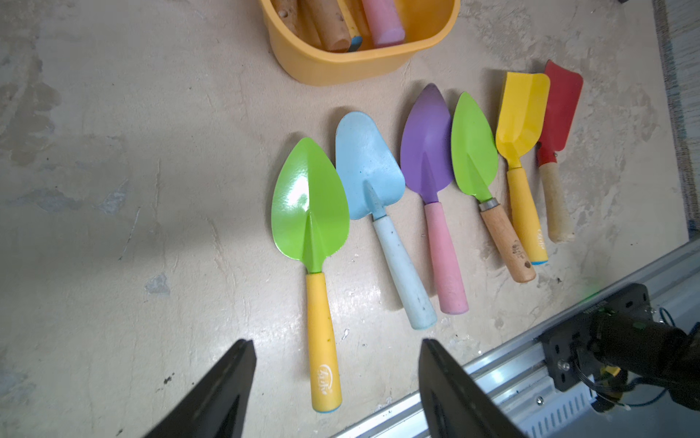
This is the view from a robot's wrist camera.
[request] If the yellow handle at (326, 397) stays put and the yellow shovel at (523, 105) is nudged so they touch, which way is the yellow shovel at (523, 105) nudged, right or left, as the camera sees it?
[reply] left
[request] With x increasing toward the image's left edge, which of the yellow shovel at (523, 105) or the yellow handle at (326, 397) has the larger x?
[reply] the yellow handle
